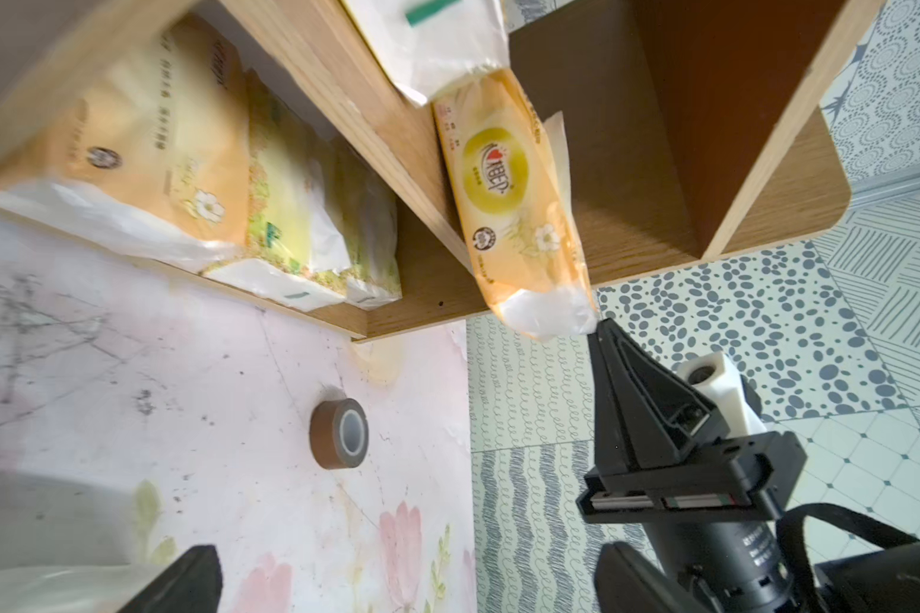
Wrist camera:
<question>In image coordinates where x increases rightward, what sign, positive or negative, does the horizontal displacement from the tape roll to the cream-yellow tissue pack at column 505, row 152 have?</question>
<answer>positive</answer>
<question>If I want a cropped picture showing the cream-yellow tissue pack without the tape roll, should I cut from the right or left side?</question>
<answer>left</answer>
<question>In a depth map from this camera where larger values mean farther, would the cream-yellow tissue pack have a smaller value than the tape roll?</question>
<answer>yes</answer>
